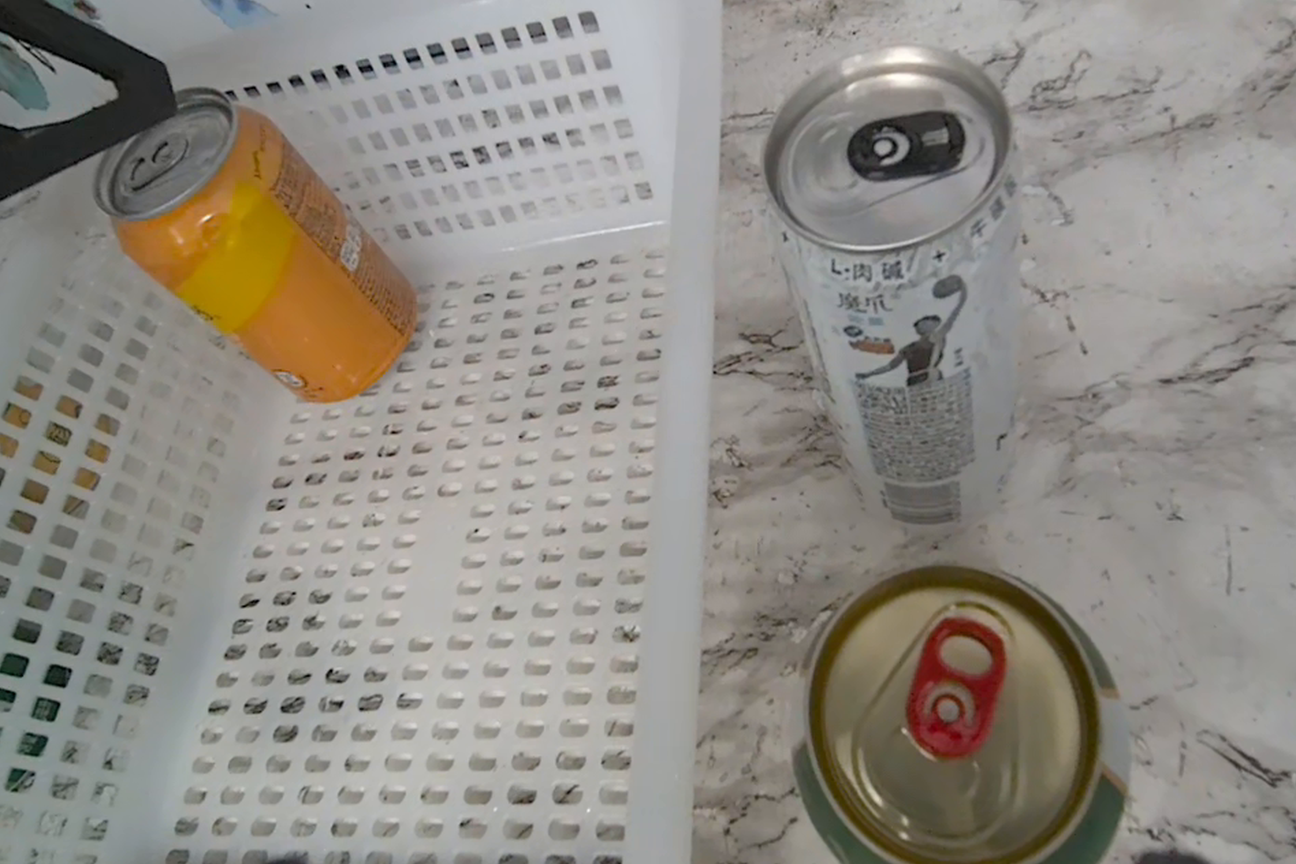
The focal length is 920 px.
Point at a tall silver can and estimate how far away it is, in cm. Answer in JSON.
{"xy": [893, 142], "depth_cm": 19.9}
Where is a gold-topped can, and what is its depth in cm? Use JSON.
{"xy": [965, 747], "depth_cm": 16.7}
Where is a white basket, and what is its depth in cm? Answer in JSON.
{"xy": [219, 621], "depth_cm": 35.4}
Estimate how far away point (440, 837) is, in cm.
29.4
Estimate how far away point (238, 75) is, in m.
0.362
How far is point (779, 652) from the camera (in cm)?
30.0
